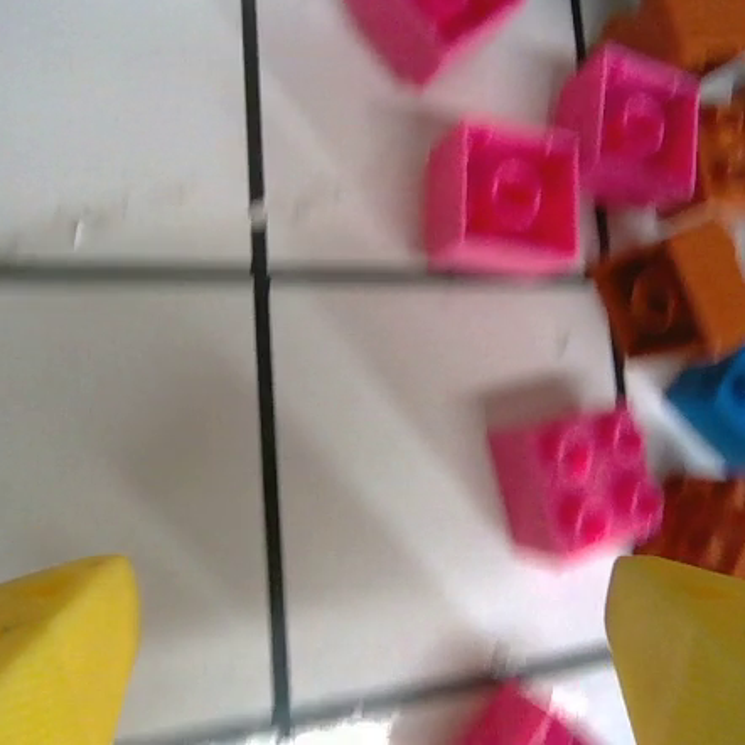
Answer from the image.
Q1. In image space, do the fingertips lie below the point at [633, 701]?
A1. no

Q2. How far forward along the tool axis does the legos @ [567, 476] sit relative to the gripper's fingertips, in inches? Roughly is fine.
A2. about 2 in

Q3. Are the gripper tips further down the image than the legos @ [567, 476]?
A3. yes

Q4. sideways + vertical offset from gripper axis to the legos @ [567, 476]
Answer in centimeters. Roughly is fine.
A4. right: 4 cm, down: 2 cm

